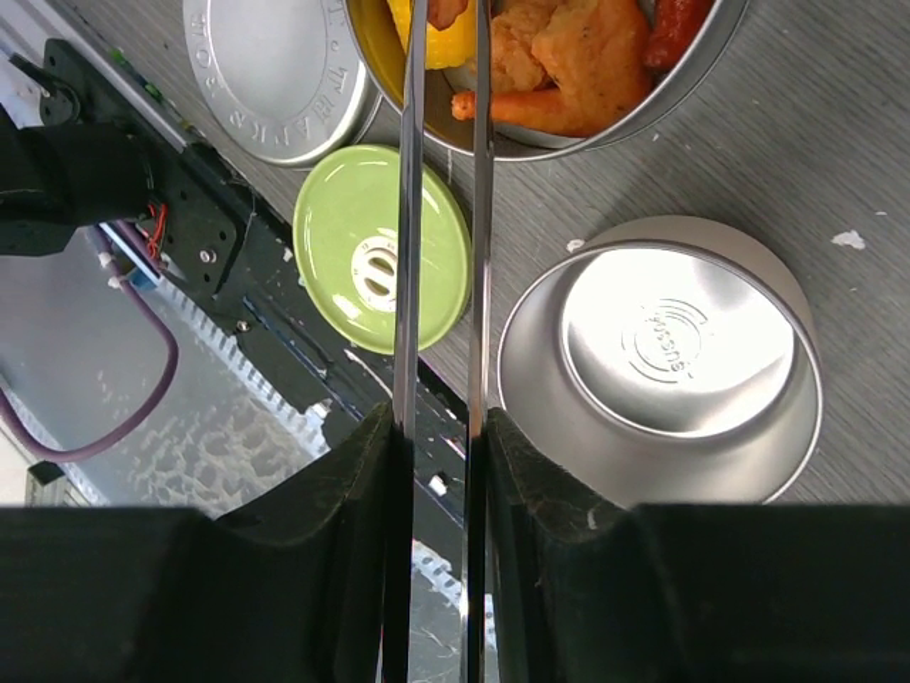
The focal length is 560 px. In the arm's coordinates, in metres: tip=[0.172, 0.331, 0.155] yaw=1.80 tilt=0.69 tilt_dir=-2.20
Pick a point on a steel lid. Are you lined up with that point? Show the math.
Steel lid: pixel (282, 78)
Spot straight below the gripper: (582, 294)
Error right in the image ≈ -0.165 m
Error up in the image ≈ 0.098 m
Image right, in the arm's axes = (cos(yaw), sin(yaw)) = (cos(1.80), sin(1.80)) = (-0.227, 0.974)
Image up, in the arm's axes = (-sin(yaw), cos(yaw)) = (-0.974, -0.227)
Move = error right × image right + error up × image up = -0.165 × (-0.227, 0.974) + 0.098 × (-0.974, -0.227) = (-0.058, -0.183) m
Target = tip + move = (0.172, 0.331) + (-0.058, -0.183) = (0.114, 0.148) m
Length of the move = √((-0.058)² + (-0.183)²) = 0.192 m
Lined up (within 0.02 m)? 0.192 ≥ 0.02, so no
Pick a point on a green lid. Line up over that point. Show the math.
Green lid: pixel (346, 214)
Spot straight below the gripper: (582, 294)
Error right in the image ≈ -0.133 m
Error up in the image ≈ 0.029 m
Image right, in the arm's axes = (cos(yaw), sin(yaw)) = (cos(1.80), sin(1.80)) = (-0.227, 0.974)
Image up, in the arm's axes = (-sin(yaw), cos(yaw)) = (-0.974, -0.227)
Move = error right × image right + error up × image up = -0.133 × (-0.227, 0.974) + 0.029 × (-0.974, -0.227) = (0.002, -0.136) m
Target = tip + move = (0.172, 0.331) + (0.002, -0.136) = (0.174, 0.195) m
Length of the move = √(0.002² + (-0.136)²) = 0.136 m
Lined up before the move (within 0.02 m)? 0.136 ≥ 0.02, so no
